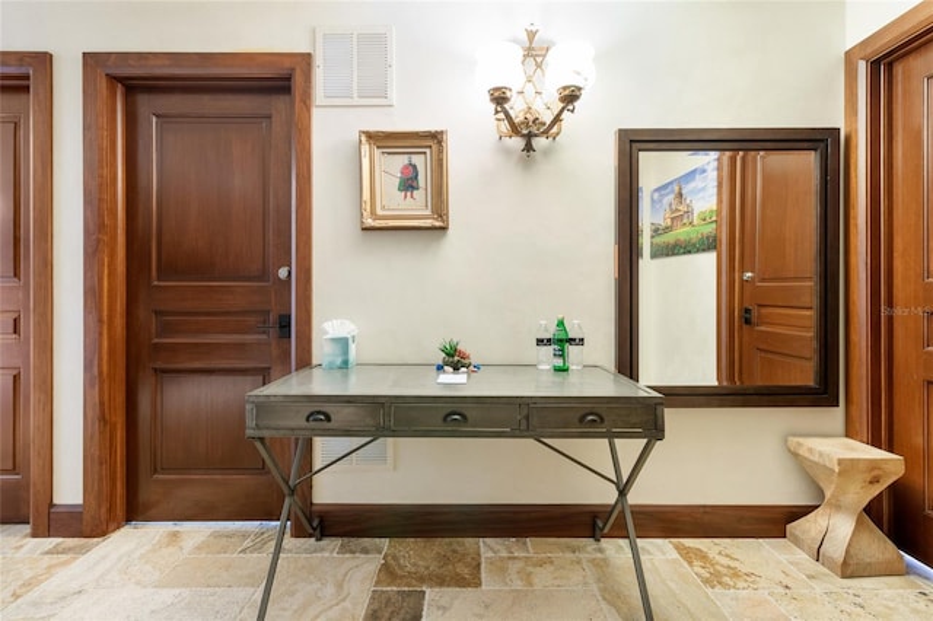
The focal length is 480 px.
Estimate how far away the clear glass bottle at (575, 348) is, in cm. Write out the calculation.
Endpoints: (576, 320), (576, 369)
Actual size ≈ 23.6 cm
Size in pixels = 369 - 320 = 49 px
Distance from the camera = focal length × actual size / size in pixels = 480 × 23.6 / 49 = 231.2 cm
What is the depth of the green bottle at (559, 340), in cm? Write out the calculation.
Endpoints: (561, 316), (560, 371)
Actual size ≈ 25.2 cm
Size in pixels = √((561 - 560)² + (371 - 316)²) = 55 px
Distance from the camera = focal length × actual size / size in pixels = 480 × 25.2 / 55 = 219.9 cm
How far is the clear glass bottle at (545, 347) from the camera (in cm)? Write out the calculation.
Endpoints: (544, 320), (544, 369)
Actual size ≈ 23.5 cm
Size in pixels = 369 - 320 = 49 px
Distance from the camera = focal length × actual size / size in pixels = 480 × 23.5 / 49 = 230.2 cm
